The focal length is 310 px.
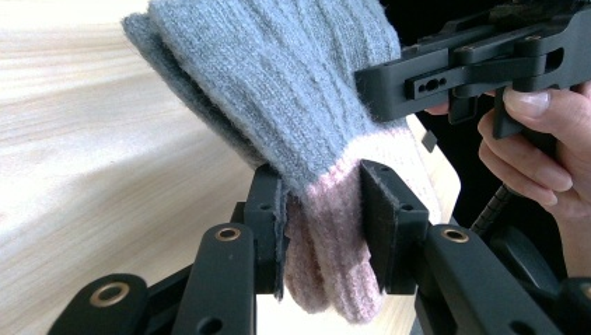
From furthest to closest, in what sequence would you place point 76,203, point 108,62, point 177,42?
point 108,62 > point 76,203 > point 177,42

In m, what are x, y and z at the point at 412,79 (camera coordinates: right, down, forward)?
(0.049, -0.037, 0.126)

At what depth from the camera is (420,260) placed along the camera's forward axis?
73 millimetres

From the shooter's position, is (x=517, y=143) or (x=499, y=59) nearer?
(x=499, y=59)

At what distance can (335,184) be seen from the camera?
9.4 cm

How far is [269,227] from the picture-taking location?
74 millimetres

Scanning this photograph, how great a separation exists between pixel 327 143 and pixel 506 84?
0.313 ft

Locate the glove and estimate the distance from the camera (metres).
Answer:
[293,104], 0.092 metres

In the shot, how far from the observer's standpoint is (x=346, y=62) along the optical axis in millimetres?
113

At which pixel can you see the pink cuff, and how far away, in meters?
[335, 237], 0.093 meters

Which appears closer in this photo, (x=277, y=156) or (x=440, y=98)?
(x=277, y=156)

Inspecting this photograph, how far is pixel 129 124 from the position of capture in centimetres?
19.0

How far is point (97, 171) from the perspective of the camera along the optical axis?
16.8 centimetres

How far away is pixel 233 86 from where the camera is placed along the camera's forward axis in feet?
0.28

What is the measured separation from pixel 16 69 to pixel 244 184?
14.5 cm

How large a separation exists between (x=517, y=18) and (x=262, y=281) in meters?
0.17

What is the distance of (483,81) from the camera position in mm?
128

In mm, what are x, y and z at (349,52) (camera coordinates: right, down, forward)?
(21, -44, 116)
